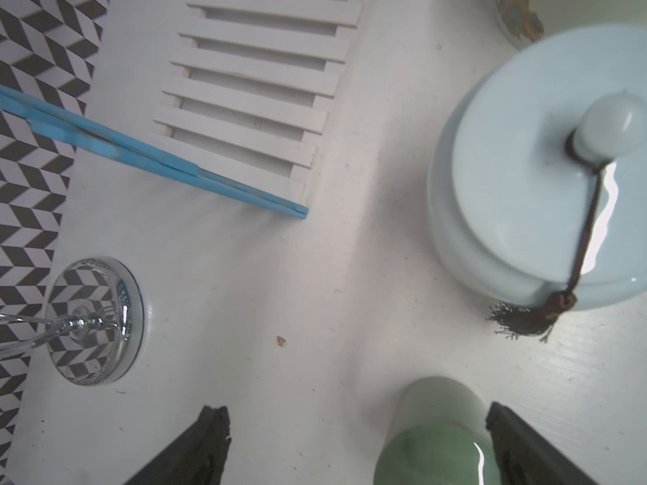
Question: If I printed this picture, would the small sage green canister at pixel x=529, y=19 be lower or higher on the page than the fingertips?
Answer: The small sage green canister at pixel x=529, y=19 is higher in the picture.

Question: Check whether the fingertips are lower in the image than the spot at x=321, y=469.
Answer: No.

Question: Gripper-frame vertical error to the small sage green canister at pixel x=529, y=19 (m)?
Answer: It's 0.147m up in the gripper's frame.

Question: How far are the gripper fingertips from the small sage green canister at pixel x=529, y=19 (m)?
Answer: Estimated at 0.277m.

